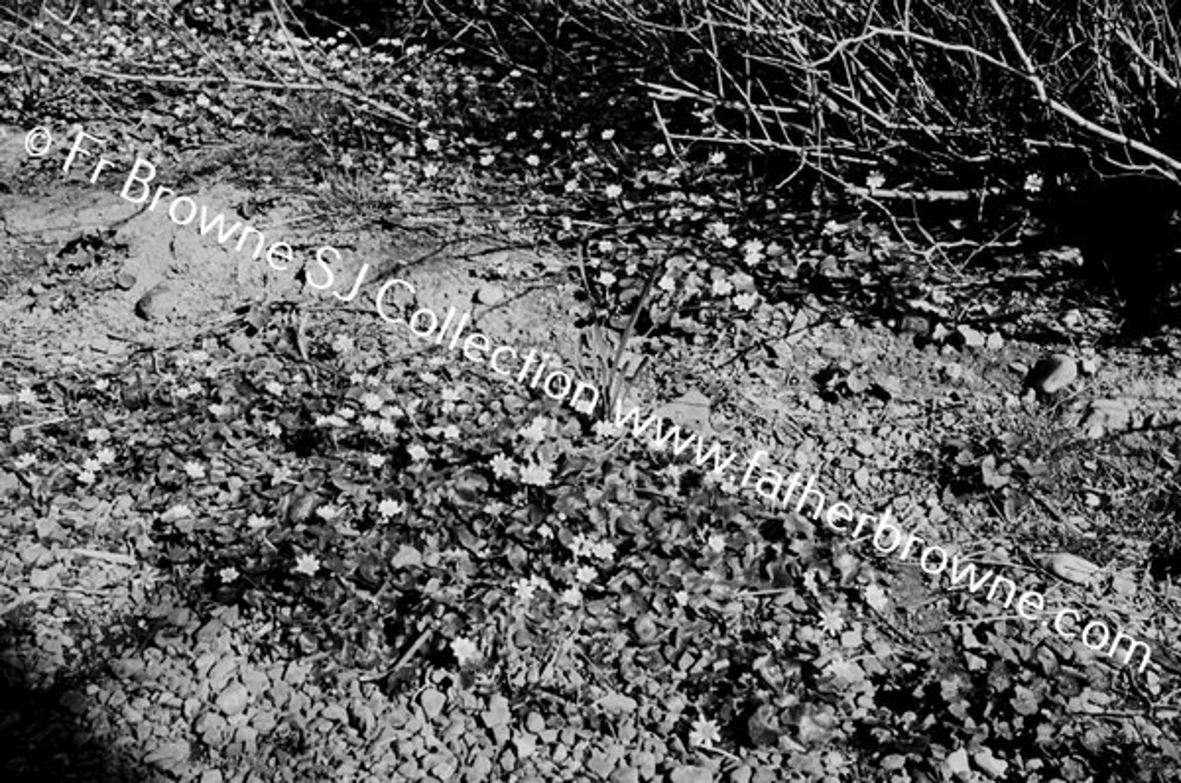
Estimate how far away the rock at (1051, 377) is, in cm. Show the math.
Edge pixels: (1027, 374), (1078, 374)
True span ≈ 15.3 cm
Apparent span = 1078 - 1027 = 51 px
Focal length ≈ 1150 px
Distance = focal length × true span / apparent span = 1150 × 15.3 / 51 = 345.0 cm
